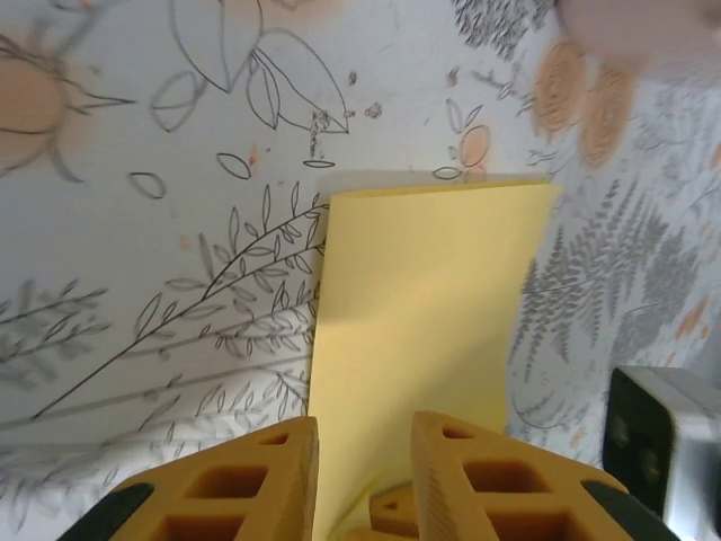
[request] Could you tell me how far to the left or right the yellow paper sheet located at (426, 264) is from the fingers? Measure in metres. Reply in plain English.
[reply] Should be 0.018 m to the right.
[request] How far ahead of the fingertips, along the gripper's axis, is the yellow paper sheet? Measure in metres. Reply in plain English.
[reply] I'd say 0.046 m.
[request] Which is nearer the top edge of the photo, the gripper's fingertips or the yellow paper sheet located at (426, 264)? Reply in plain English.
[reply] The yellow paper sheet located at (426, 264) is closer to the top edge than the gripper's fingertips.
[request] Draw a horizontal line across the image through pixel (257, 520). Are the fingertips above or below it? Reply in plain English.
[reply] In the image, the fingertips are above pixel (257, 520).
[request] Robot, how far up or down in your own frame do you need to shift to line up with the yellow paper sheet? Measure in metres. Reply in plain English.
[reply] Just 0.019 m up.
